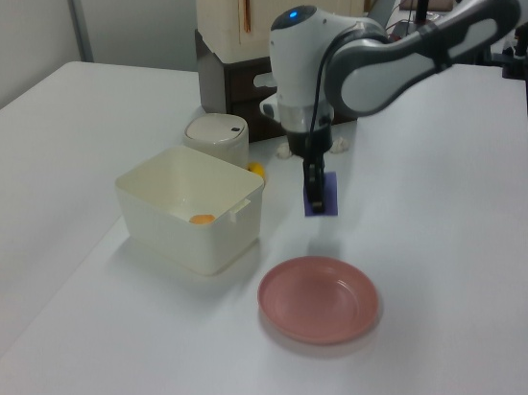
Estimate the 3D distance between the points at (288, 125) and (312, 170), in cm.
9.2
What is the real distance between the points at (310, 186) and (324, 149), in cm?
6.6
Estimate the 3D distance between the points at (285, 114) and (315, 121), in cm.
4.8
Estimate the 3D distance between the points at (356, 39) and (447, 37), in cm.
12.0
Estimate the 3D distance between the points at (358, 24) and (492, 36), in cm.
18.5
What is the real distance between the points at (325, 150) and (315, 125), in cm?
6.0
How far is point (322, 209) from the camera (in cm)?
103.2
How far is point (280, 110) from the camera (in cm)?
93.2
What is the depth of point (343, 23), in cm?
84.8
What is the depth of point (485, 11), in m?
0.738
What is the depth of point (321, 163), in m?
0.992
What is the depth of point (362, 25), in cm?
84.8
